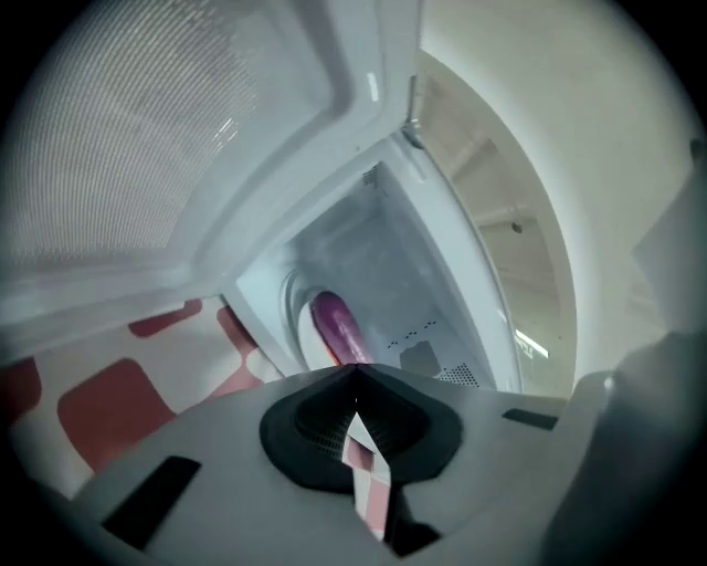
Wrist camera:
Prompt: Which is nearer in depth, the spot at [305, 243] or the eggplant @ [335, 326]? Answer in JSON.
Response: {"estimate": "eggplant @ [335, 326]"}

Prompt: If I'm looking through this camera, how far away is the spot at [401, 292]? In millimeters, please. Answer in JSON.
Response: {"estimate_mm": 378}

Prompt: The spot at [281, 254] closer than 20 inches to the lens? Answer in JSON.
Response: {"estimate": true}

